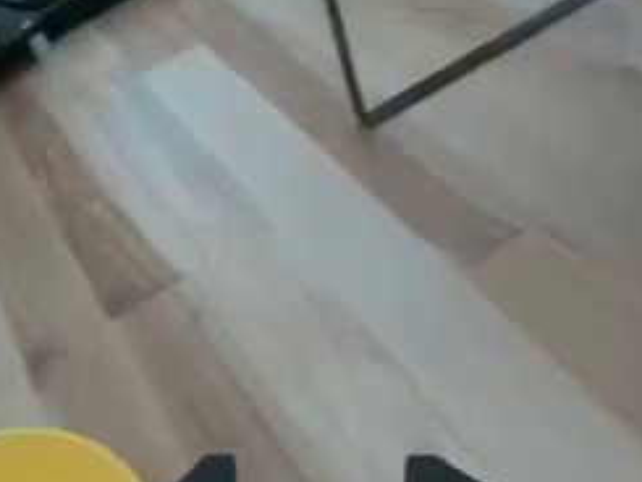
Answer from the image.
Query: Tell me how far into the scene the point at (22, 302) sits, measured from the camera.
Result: 40.8 cm or so.
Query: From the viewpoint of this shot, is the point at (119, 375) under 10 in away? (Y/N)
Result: N
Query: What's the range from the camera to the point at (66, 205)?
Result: The depth is 45.6 cm.
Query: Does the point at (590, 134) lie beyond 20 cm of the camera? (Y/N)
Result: Y
